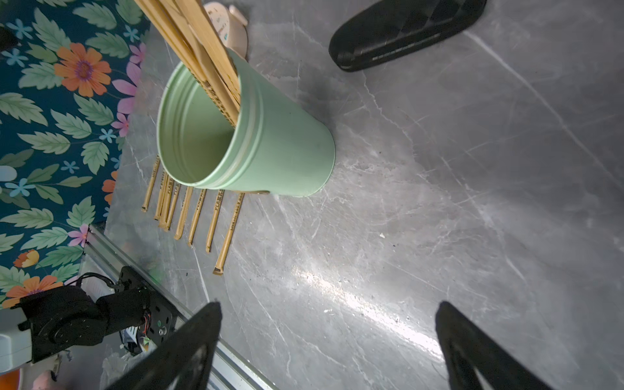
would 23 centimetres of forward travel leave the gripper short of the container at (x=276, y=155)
No.
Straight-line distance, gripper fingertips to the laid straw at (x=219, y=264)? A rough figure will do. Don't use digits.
Thirty-one centimetres.
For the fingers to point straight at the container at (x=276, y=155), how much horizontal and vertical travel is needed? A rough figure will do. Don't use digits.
Four centimetres to the left, three centimetres up.
